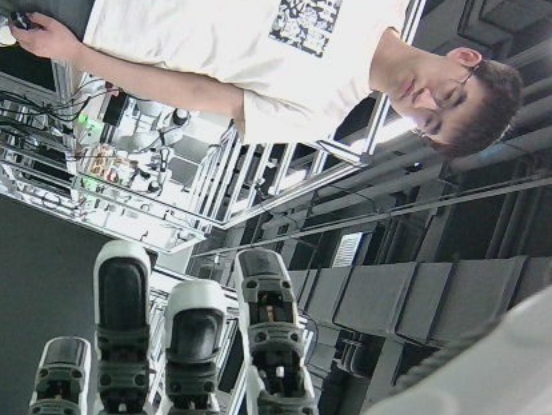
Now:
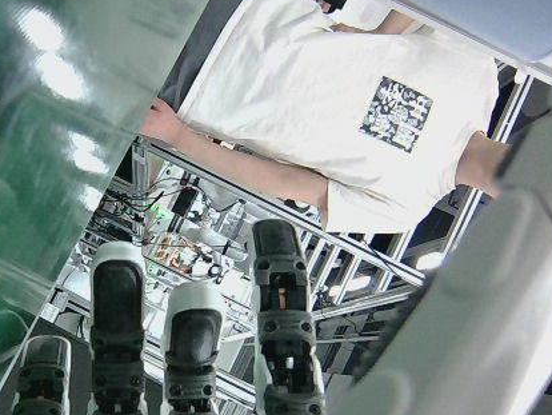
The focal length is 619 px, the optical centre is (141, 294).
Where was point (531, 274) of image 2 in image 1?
out of view
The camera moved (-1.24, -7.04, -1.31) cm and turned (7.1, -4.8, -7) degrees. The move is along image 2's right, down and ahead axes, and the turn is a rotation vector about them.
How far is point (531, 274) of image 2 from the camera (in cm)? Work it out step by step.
Same point in image 1: out of view, so can't triangulate
Depth by eye ≈ 9.1 cm
